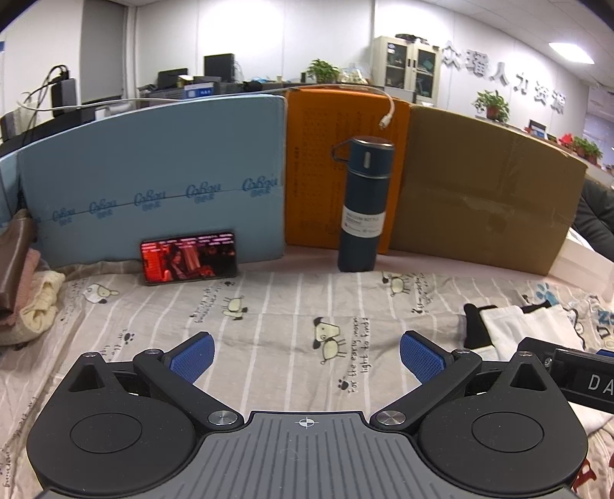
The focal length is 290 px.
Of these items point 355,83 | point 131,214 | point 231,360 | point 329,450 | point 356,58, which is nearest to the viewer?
point 329,450

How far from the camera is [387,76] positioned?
116.29 inches

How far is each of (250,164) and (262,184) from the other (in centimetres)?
3.7

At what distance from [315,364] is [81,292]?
40.8cm

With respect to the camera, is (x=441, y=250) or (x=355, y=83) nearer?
(x=441, y=250)

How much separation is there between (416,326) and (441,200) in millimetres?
254

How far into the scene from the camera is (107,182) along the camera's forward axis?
0.350 metres

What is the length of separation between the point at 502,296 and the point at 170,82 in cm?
433.3

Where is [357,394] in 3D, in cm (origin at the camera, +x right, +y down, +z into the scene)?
(5.3, 14.2, 28.6)

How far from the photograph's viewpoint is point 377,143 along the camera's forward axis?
1.161 ft

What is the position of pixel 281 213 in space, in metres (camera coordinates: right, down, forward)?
(-0.044, -0.083, 0.459)

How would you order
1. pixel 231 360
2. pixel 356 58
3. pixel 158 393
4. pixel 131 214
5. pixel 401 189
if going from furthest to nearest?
1. pixel 356 58
2. pixel 401 189
3. pixel 131 214
4. pixel 231 360
5. pixel 158 393

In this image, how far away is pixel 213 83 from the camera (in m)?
1.871

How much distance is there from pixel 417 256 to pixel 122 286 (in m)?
0.548

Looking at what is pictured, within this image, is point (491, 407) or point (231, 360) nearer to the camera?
point (491, 407)

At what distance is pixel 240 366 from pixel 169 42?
4.577 metres

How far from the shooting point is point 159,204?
0.395 metres

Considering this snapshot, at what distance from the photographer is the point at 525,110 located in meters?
3.248

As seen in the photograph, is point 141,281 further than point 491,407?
Yes

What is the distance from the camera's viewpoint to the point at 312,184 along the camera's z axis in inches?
18.97

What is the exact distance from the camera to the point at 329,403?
0.275m

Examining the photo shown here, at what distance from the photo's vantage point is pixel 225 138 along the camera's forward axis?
370 millimetres

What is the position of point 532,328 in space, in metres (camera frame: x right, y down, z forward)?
(0.338, 0.097, 0.328)
